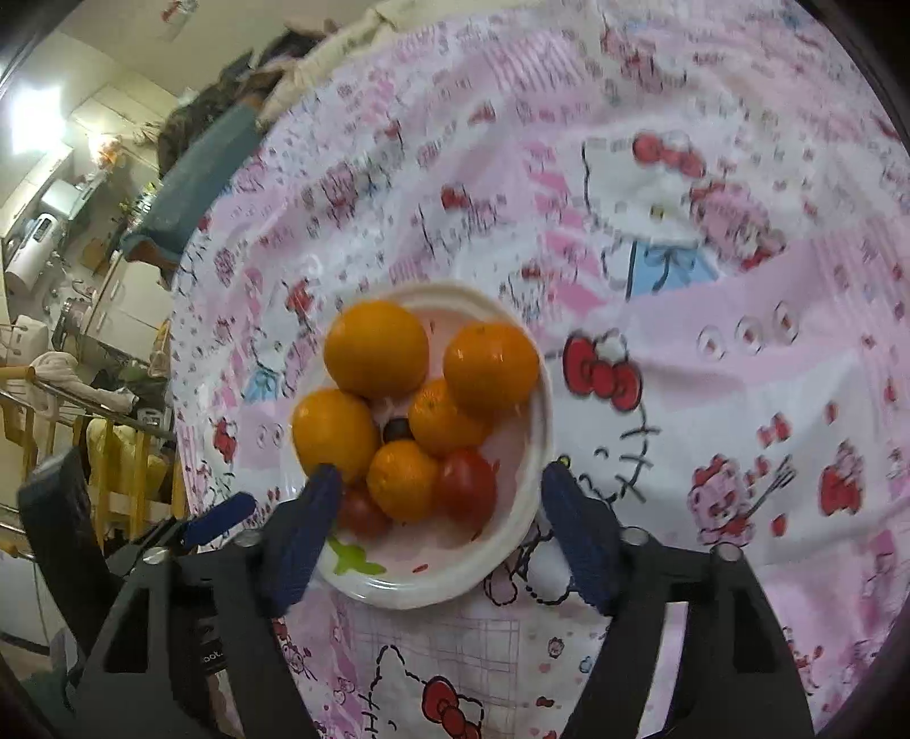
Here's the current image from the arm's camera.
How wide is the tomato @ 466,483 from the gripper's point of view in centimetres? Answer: Just about 3.1 cm.
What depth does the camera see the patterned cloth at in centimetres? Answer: It's 14.8 cm away.
